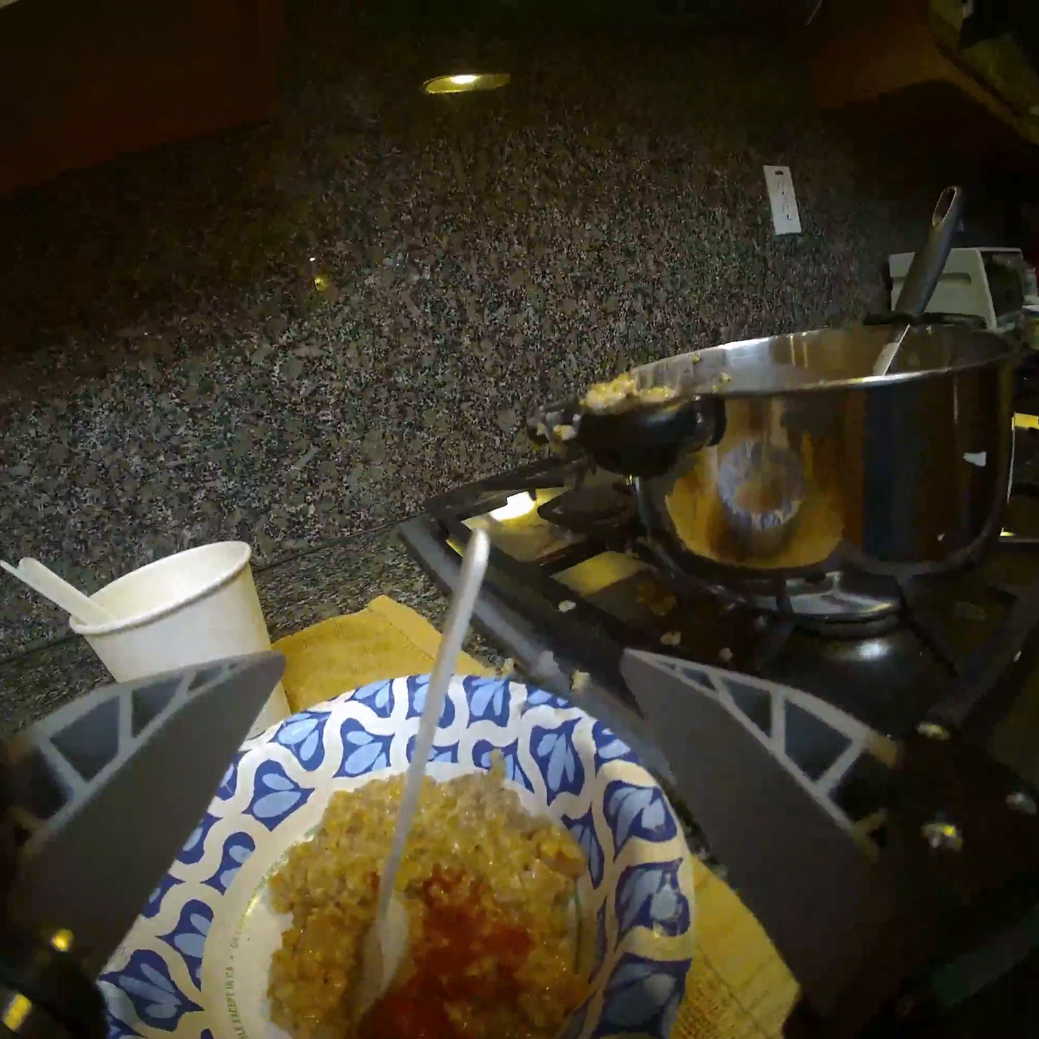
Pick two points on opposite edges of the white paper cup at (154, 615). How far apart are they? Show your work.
Physical size ≈ 7.8 cm
Edge pixels: (77, 632), (256, 593)
Size in the image = √((256 − 77)² + (632 − 593)²) = 183 px
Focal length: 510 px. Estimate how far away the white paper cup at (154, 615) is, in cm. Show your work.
Depth = focal length × physical size / size in the image = 510 × 7.8 / 183 = 21.7 cm
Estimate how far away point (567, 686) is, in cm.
25.0
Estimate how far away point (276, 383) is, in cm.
53.2
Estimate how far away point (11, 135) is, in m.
0.308
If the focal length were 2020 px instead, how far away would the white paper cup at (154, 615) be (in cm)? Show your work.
Depth = focal length × physical size / size in the image = 2020 × 7.8 / 183 = 86.1 cm
